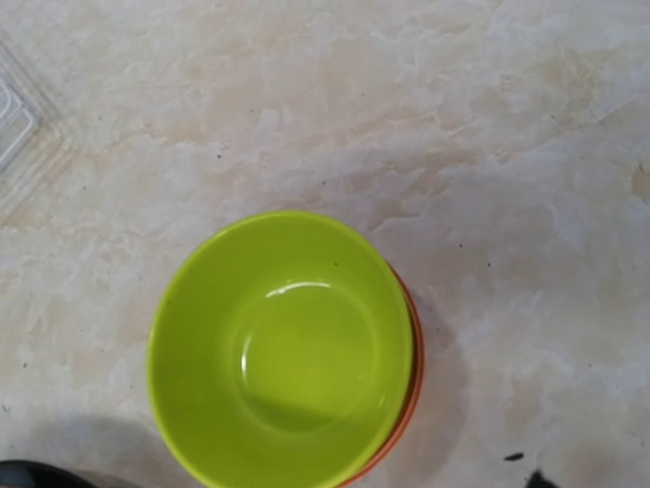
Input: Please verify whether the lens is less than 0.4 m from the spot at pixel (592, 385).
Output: yes
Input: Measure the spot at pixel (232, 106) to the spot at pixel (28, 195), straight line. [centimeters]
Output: approximately 16 cm
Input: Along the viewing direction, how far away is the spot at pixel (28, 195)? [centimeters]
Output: approximately 34 cm
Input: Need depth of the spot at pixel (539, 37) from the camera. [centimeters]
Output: approximately 29 cm
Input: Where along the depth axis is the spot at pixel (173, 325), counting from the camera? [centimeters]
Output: approximately 22 cm
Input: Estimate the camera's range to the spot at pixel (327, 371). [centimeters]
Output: approximately 23 cm
